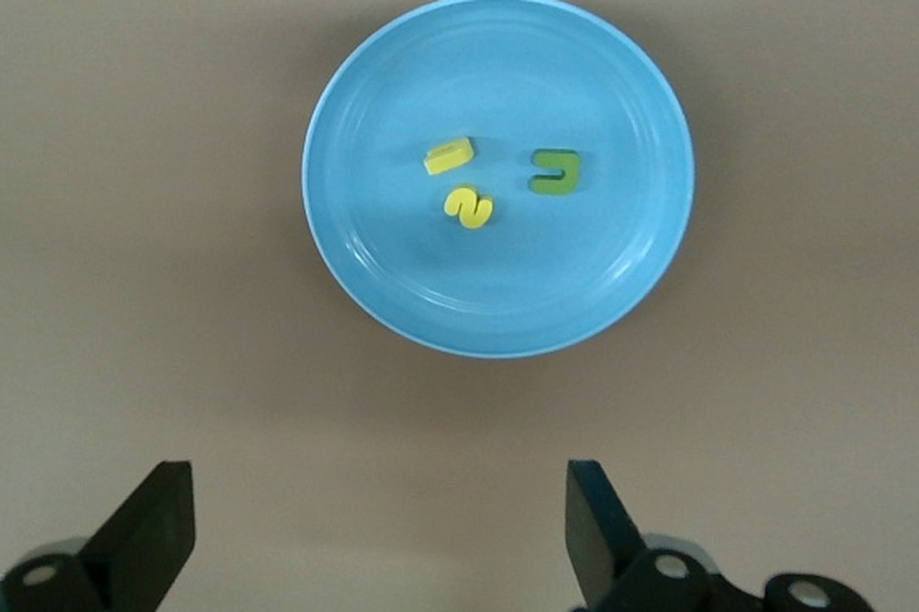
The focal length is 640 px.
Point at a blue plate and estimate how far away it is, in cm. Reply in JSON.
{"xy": [520, 72], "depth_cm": 31.4}
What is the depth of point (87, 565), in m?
0.112
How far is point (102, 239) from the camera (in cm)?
38.2
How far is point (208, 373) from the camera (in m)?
0.417
